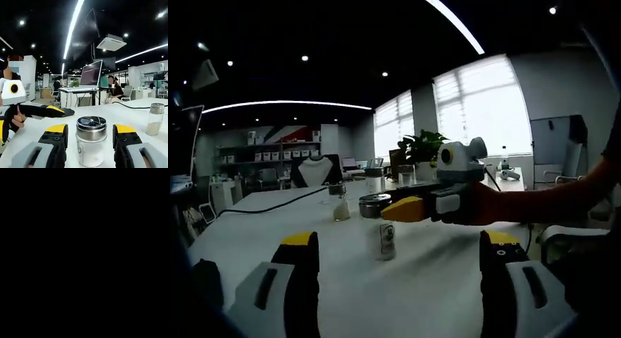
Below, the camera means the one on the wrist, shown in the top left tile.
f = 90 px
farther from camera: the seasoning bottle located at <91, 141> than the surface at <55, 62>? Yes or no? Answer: no
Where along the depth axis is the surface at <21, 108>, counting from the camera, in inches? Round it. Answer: 7 in.
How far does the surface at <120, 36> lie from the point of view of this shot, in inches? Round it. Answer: Somewhere near 112 in.
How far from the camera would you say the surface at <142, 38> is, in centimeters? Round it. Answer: It's 260 cm away.
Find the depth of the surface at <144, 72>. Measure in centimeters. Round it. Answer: Close to 442 cm.
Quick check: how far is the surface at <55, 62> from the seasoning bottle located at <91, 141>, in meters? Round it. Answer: ~6.43 m
